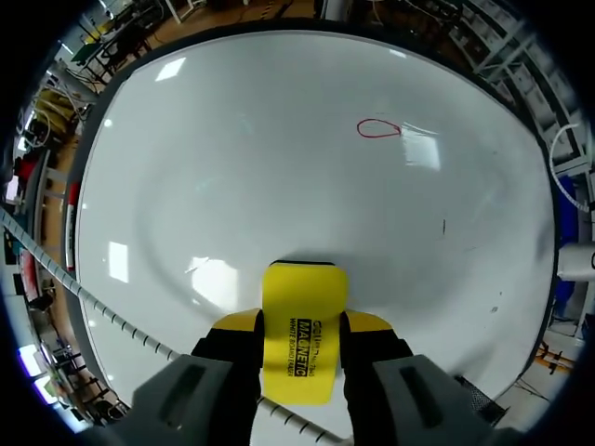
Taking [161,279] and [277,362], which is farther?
[161,279]

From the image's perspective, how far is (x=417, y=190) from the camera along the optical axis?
0.138m

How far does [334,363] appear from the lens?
9.4 centimetres

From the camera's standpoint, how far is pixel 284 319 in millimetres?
98

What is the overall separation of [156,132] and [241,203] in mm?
134

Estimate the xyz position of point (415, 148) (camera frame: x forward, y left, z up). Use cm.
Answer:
(14.0, -9.9, 6.9)

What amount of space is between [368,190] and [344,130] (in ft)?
0.172

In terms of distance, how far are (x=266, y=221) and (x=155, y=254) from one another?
4.15 inches

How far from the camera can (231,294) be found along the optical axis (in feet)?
0.434

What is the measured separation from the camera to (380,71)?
0.148 m

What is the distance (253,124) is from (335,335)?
0.163 m

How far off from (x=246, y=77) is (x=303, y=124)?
3.40 inches

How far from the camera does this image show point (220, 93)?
0.145 m

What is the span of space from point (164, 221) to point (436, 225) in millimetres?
229

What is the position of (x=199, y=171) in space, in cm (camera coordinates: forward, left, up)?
(13.9, 8.3, 4.6)

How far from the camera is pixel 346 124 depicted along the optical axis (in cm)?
14.2

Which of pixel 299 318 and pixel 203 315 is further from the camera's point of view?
pixel 203 315

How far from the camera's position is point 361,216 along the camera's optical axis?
0.136 m

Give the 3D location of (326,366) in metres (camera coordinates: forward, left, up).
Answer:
(0.093, -0.014, -0.082)

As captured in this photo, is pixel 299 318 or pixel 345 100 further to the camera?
pixel 345 100

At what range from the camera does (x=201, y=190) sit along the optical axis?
0.138 m
